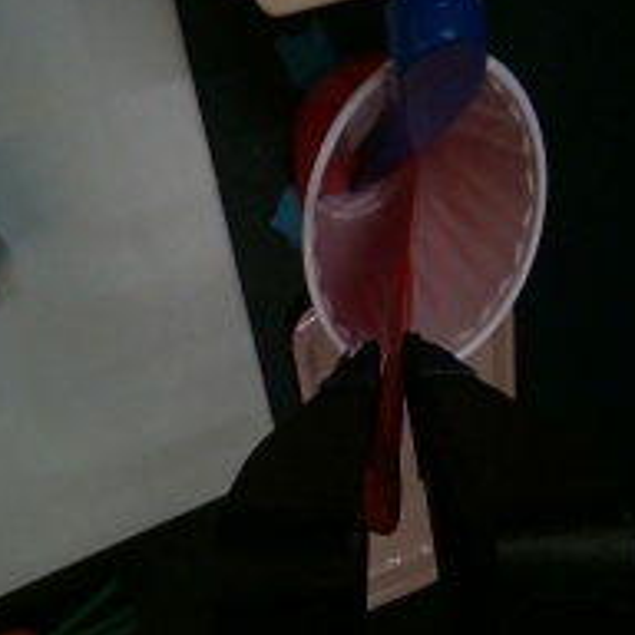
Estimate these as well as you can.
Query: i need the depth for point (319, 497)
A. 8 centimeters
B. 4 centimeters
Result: A. 8 centimeters
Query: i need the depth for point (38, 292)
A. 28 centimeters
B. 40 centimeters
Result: A. 28 centimeters
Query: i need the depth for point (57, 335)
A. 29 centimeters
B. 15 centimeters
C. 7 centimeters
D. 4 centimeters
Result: A. 29 centimeters
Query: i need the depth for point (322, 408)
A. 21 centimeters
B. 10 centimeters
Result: B. 10 centimeters
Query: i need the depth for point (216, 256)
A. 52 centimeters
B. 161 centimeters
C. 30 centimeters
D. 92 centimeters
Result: C. 30 centimeters
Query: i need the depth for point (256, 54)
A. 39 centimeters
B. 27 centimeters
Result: B. 27 centimeters
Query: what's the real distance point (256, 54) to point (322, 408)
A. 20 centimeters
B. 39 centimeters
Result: A. 20 centimeters
